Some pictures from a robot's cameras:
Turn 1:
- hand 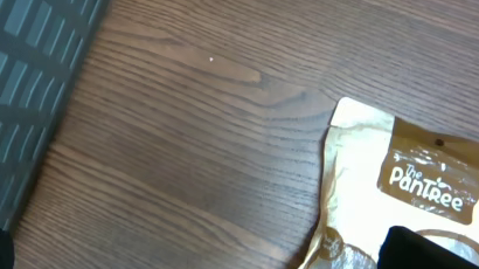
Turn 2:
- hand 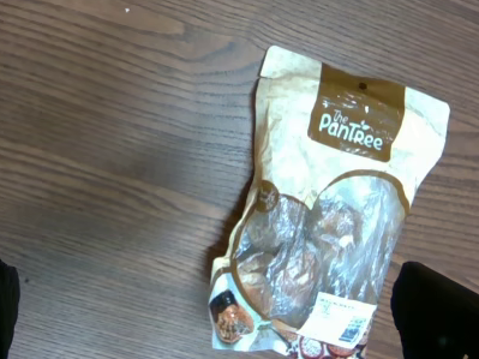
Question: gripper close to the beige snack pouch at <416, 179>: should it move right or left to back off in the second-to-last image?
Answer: left

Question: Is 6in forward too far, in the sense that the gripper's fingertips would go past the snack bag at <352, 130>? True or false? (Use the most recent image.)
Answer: false

